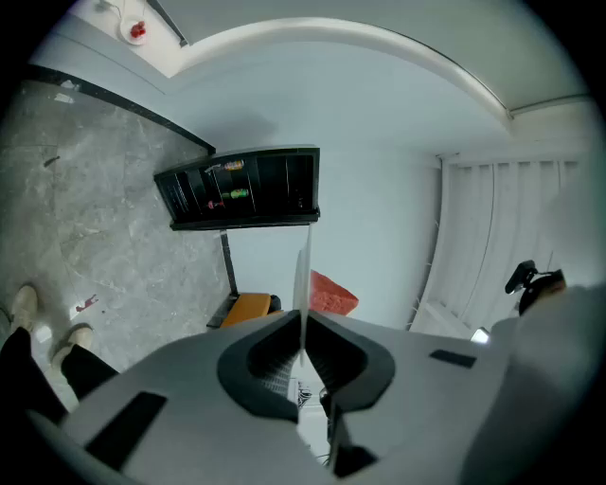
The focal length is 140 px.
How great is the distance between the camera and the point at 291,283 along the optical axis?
1527mm

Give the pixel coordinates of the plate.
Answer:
(304, 279)

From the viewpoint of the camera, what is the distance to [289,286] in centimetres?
154.3

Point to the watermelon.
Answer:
[331,294]

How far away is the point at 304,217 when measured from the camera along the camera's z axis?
32.16 inches
